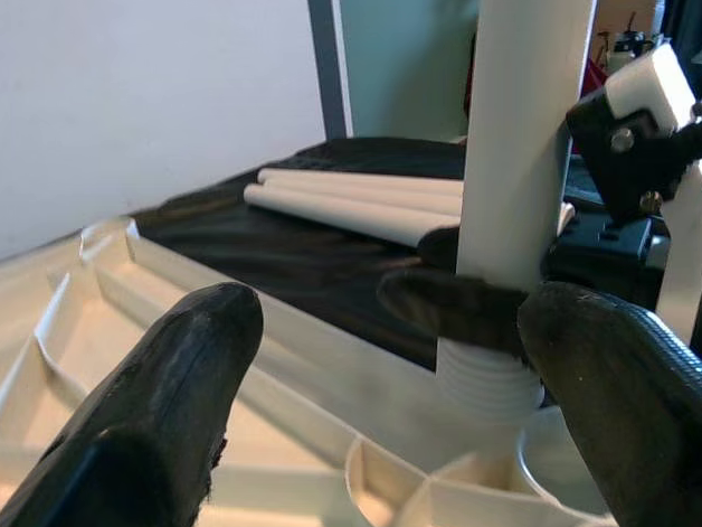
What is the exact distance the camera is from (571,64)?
0.14 metres

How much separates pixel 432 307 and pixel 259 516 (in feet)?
0.35

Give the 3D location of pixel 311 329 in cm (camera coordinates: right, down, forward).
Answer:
(-2.4, 3.9, 27.2)

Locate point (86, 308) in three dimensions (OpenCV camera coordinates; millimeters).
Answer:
(-196, 33, 335)

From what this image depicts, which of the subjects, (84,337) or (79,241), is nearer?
(84,337)

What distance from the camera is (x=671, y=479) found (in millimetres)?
60

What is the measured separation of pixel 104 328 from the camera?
0.31m

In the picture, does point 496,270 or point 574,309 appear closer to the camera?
point 574,309

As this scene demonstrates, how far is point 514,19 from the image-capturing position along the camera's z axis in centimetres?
14.0

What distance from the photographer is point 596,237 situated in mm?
163

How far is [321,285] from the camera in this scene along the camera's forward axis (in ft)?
1.17

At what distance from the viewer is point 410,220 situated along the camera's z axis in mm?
408

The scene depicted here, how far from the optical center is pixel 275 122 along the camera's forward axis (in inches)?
34.10

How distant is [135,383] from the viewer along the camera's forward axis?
6.3 centimetres

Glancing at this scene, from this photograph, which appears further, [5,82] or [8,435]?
[5,82]

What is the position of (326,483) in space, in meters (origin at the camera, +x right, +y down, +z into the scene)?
(-0.009, 0.088, 0.179)

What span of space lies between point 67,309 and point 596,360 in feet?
1.18

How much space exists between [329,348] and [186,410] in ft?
0.64

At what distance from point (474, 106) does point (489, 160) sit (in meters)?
0.02

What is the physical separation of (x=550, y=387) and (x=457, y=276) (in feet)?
0.31

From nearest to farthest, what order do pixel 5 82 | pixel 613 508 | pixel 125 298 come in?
pixel 613 508, pixel 125 298, pixel 5 82

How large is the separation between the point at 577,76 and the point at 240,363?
0.457 ft

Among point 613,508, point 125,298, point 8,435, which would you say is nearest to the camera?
point 613,508
